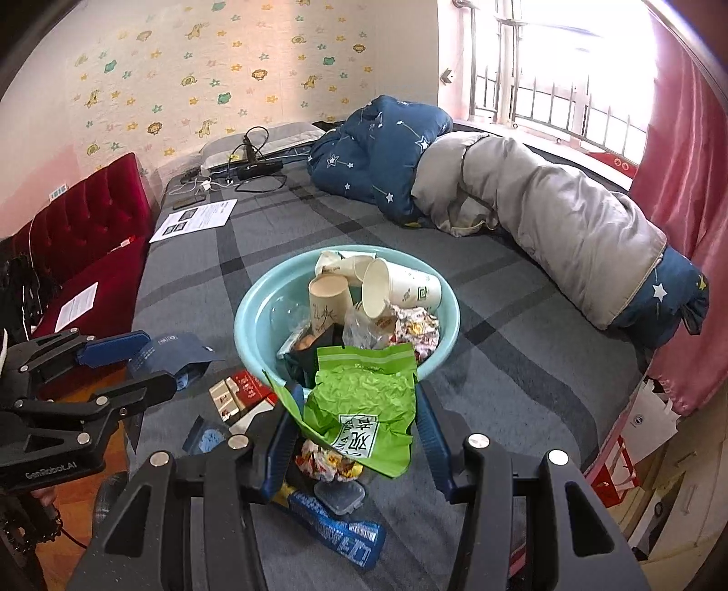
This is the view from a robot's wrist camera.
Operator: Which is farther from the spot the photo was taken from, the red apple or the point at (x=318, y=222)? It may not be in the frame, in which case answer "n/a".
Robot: n/a
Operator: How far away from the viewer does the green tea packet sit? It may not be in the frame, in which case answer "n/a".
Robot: 11.5 cm.
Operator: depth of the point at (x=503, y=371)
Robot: 37.5 cm.
